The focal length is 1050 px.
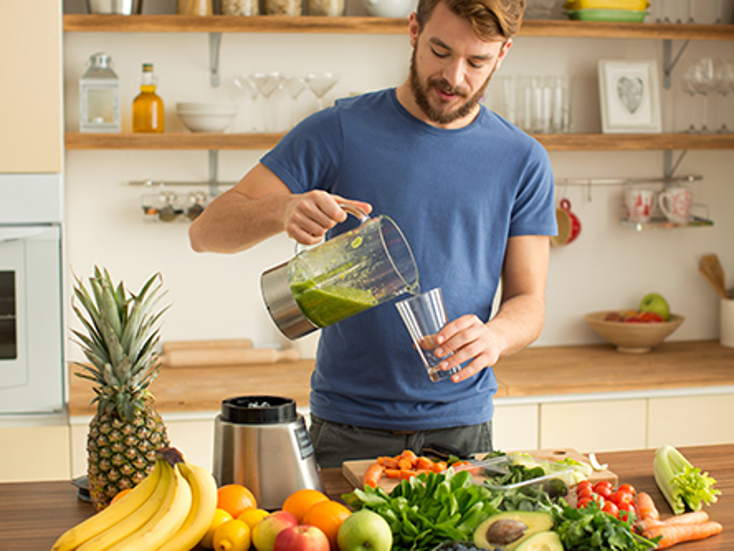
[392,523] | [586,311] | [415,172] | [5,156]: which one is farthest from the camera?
[586,311]

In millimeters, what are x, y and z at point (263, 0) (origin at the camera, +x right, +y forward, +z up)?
(-352, 3575, 935)

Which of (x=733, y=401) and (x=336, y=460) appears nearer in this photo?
(x=336, y=460)

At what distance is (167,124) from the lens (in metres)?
3.61

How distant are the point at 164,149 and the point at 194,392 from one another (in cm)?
80

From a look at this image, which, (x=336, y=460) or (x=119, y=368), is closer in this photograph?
(x=119, y=368)

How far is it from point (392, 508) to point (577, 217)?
2539 millimetres

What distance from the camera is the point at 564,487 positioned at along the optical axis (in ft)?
5.63

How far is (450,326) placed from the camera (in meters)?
1.69

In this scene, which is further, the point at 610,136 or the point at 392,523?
the point at 610,136

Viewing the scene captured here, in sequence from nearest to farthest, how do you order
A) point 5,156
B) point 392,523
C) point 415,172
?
point 392,523
point 415,172
point 5,156

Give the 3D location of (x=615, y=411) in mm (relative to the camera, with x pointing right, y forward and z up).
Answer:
(809, 3393, -441)

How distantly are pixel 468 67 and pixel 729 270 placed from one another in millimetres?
2391

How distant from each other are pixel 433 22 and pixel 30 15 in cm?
156

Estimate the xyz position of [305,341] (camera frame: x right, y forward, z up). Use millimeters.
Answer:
(-220, 3741, -235)

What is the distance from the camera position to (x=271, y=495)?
1715mm

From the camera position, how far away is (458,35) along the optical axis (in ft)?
6.57

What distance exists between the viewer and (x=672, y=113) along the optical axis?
12.9 ft

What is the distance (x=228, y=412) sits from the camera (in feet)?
5.67

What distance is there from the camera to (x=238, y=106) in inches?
144

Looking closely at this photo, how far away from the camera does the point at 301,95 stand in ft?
12.0

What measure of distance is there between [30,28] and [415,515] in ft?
7.07

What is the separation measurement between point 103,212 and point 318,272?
6.99 feet
